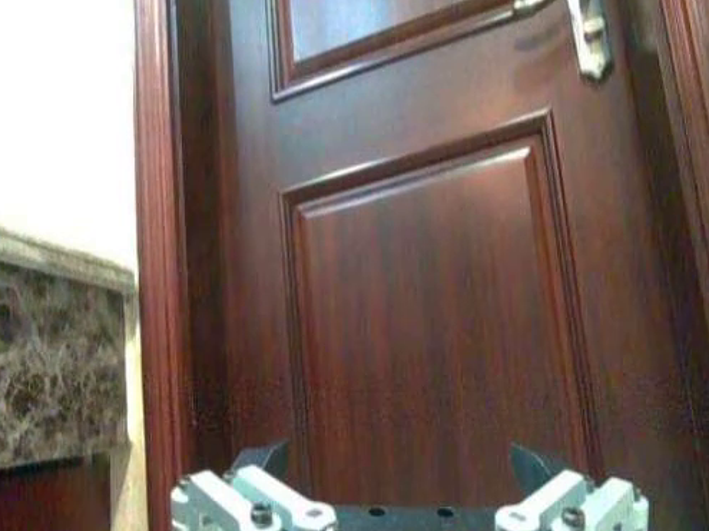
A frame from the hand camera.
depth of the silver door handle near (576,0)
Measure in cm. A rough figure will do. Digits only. 69
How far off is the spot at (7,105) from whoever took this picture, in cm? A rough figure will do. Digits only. 92
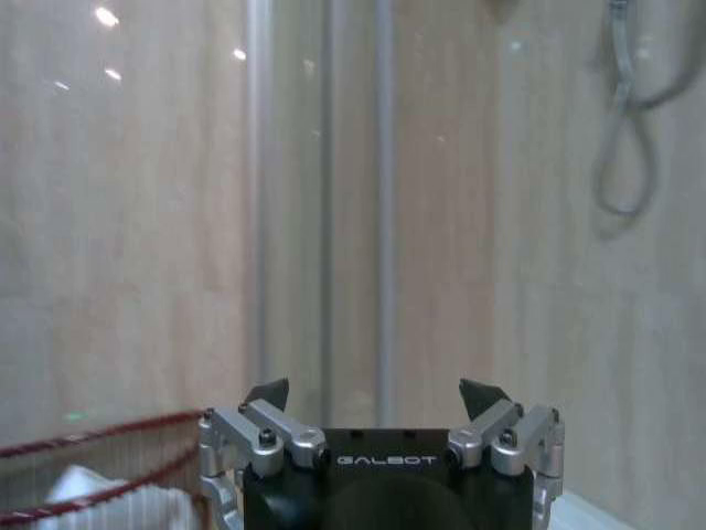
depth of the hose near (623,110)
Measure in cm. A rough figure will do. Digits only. 91
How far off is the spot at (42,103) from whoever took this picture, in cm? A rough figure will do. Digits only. 66
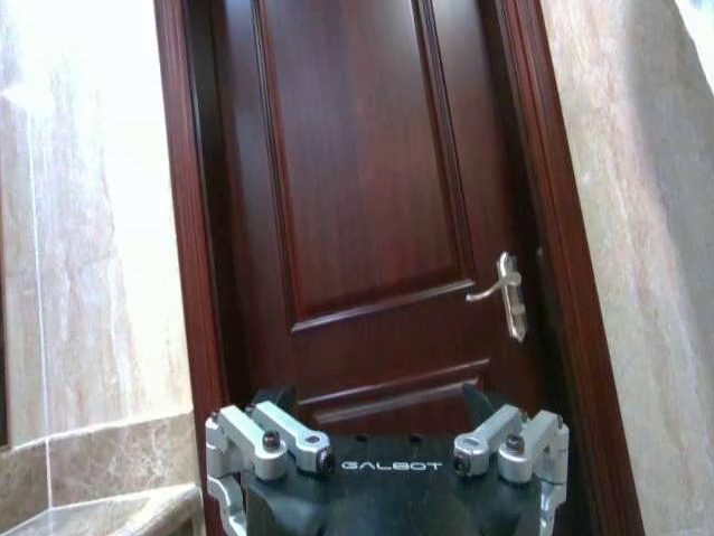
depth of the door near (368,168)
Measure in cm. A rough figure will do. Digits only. 88
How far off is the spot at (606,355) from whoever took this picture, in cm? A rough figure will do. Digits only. 65
